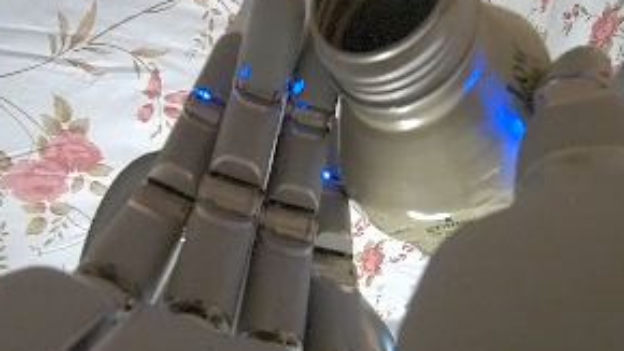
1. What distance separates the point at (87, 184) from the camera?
Roughly 53.6 cm
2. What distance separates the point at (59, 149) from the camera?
Roughly 50.3 cm
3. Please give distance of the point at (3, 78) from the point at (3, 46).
Roughly 2.9 cm
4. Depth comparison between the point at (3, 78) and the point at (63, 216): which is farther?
The point at (63, 216)
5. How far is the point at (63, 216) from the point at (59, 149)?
Roughly 8.1 cm
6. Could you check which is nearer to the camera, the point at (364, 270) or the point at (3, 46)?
The point at (3, 46)
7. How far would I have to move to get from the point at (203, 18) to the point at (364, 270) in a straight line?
Roughly 52.6 cm
